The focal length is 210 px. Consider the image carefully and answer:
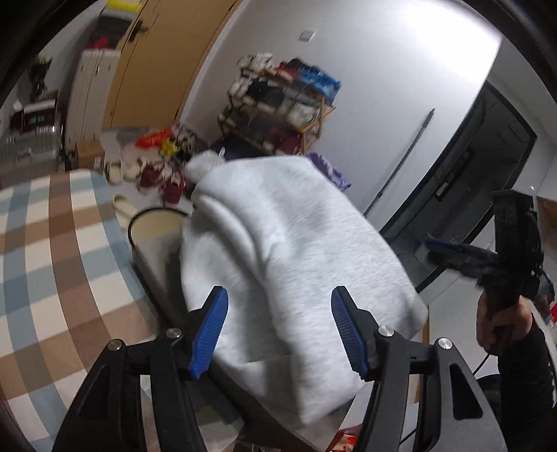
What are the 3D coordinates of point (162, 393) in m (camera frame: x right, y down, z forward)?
(-0.032, 0.044, 0.042)

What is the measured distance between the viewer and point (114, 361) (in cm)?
4.8

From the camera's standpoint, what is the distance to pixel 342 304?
9.4 cm

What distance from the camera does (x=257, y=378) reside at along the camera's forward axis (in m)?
0.124

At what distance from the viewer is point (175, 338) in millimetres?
66

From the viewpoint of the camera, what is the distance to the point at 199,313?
0.279ft

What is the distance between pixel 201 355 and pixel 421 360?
0.267 feet

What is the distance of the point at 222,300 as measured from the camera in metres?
0.103

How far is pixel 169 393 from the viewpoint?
4.3 centimetres

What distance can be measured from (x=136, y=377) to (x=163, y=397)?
0.027m

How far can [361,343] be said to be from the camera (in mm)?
68

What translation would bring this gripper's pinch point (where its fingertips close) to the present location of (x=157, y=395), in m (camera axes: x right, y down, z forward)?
(-0.033, 0.010, -0.090)

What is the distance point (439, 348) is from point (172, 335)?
0.099m

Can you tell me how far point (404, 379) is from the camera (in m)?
0.045

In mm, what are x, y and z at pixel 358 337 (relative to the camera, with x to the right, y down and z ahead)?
(30, 38, 71)

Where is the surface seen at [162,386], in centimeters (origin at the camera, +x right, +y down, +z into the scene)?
(-3.3, 4.3, 4.4)
